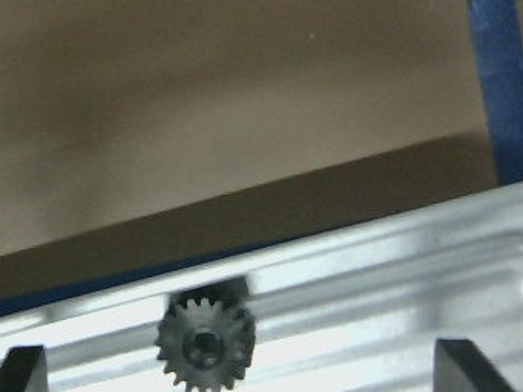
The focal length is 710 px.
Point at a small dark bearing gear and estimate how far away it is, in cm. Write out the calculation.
Location: (206, 336)
Edge pixels: (158, 337), (250, 356)
Span in the image = √((250 - 158)² + (356 - 337)²) = 94 px
Real span ≈ 2.0 cm
Distance from the camera = focal length × real span / span in the image = 710 × 2.0 / 94 = 15.1 cm
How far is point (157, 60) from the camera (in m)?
0.159
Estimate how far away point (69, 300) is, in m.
0.163
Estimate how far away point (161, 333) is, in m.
0.158
